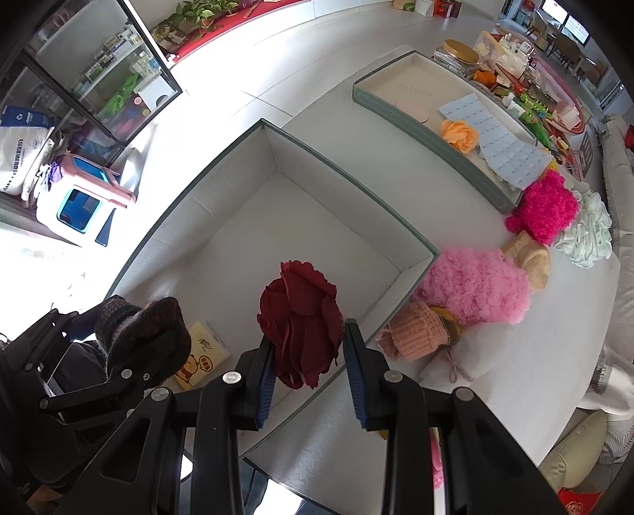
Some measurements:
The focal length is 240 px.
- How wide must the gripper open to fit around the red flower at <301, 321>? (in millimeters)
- 36 millimeters
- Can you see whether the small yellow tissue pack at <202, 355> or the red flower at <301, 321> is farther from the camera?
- the small yellow tissue pack
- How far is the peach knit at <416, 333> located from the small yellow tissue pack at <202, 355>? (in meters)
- 0.22 meters
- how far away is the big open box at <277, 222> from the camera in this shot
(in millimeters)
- 280 millimeters
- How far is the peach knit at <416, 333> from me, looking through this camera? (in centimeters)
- 20 centimeters
